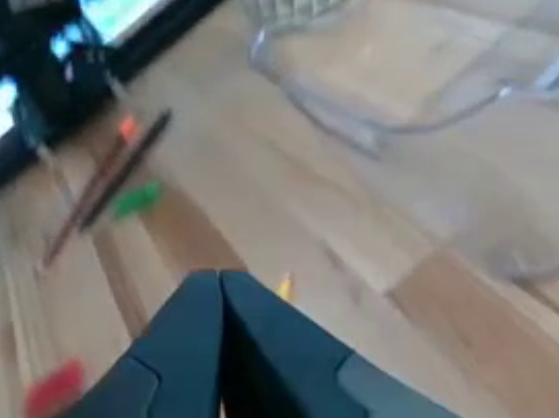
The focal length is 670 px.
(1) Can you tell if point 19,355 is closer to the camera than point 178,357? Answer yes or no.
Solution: No.
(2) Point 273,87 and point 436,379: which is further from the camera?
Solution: Point 273,87.
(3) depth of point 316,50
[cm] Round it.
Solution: 57 cm.
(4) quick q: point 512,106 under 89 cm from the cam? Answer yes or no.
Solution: Yes.
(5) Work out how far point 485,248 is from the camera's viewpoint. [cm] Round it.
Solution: 35 cm.
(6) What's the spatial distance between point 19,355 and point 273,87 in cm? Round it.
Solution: 30 cm.
